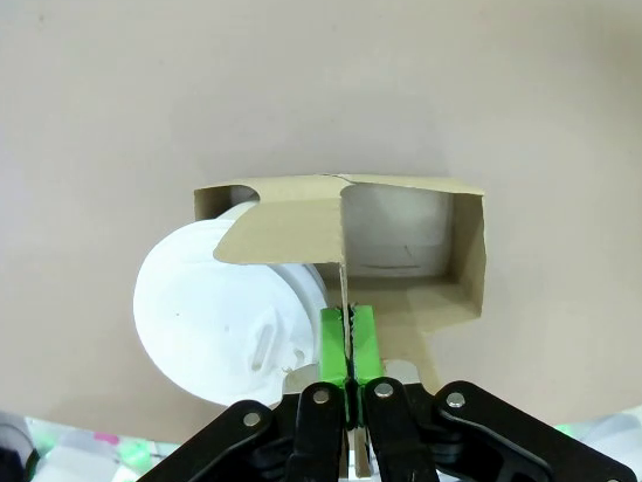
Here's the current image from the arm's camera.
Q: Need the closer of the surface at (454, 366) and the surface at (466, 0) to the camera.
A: The surface at (466, 0).
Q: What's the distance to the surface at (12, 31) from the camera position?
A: ~32.7cm.
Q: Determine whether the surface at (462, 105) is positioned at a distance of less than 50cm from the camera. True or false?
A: True.
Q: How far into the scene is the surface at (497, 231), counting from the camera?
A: ~34.1cm.
